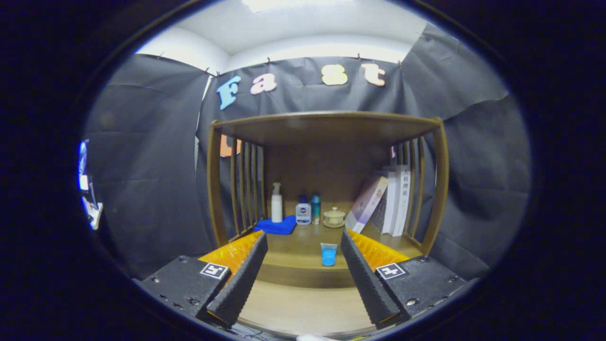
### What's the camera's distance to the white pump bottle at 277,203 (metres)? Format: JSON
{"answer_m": 0.58}

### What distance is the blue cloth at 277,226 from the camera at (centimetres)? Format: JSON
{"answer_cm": 53}

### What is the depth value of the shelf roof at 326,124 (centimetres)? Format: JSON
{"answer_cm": 35}

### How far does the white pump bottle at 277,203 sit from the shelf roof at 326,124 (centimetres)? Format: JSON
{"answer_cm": 39}

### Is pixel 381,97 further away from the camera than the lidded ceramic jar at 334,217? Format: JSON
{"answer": true}

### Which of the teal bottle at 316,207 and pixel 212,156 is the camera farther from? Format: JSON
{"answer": "teal bottle at 316,207"}

